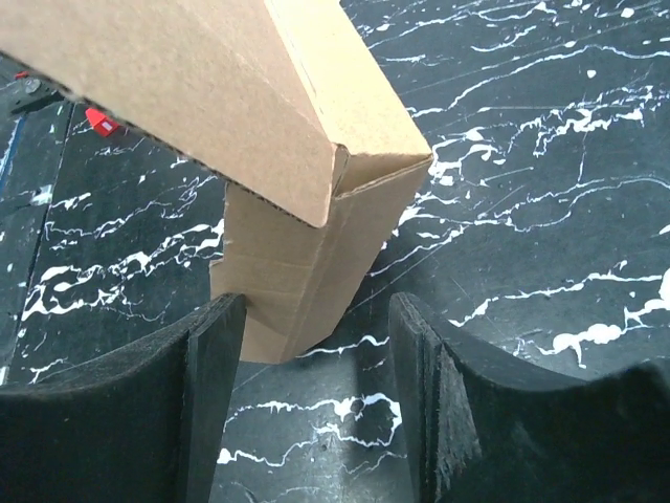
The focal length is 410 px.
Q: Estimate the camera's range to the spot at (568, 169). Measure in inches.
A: 8.5 inches
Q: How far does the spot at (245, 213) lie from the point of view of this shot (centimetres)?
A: 12.2 centimetres
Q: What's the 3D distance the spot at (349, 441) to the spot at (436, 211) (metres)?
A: 0.130 metres
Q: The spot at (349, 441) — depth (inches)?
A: 7.8 inches
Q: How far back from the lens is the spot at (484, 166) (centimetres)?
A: 23.4 centimetres
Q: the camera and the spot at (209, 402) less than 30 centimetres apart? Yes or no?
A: yes
